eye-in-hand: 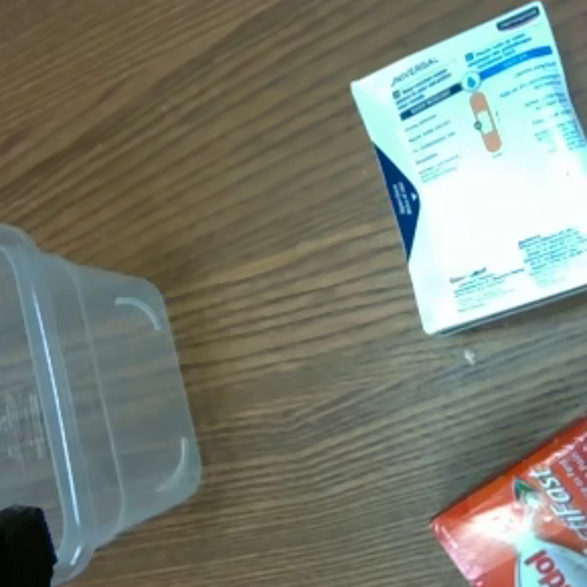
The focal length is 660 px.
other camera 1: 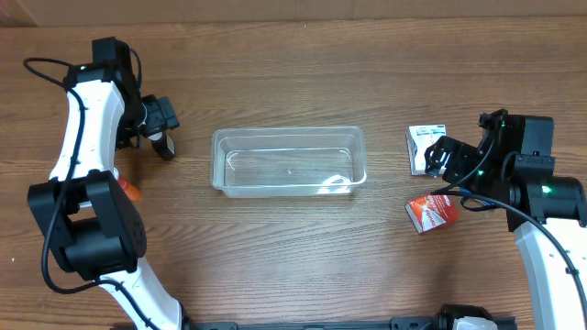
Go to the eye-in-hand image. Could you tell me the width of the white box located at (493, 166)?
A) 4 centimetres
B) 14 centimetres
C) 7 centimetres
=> C
